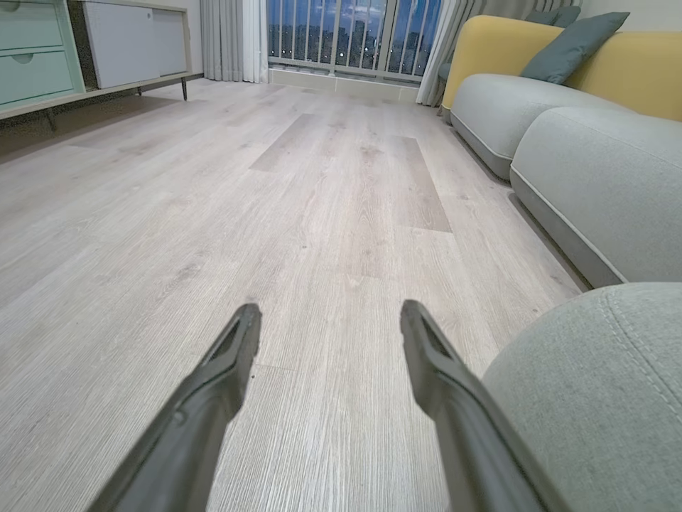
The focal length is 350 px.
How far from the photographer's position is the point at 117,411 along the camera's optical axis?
0.491 m

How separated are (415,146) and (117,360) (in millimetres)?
1847

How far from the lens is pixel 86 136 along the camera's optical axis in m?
1.515

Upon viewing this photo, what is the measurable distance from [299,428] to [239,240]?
0.552m

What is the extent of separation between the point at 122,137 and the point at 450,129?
204.7cm

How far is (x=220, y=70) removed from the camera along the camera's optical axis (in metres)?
3.194

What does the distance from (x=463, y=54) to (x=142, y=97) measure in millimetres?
2250

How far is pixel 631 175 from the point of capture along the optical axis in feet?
2.599

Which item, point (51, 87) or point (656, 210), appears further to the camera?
point (51, 87)

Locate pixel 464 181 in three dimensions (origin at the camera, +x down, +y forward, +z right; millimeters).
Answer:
(-321, 1560, 537)

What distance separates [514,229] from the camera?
1.181 metres

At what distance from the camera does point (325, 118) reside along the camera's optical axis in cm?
240.4

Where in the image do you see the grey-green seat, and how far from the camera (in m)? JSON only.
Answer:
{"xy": [639, 398], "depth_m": 0.193}

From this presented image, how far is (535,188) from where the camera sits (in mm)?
1203

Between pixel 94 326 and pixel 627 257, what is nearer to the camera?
pixel 94 326

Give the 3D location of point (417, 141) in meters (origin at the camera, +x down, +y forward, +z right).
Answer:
(-0.683, 2.130, 0.454)

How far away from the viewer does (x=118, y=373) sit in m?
0.542

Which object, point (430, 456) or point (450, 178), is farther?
point (450, 178)
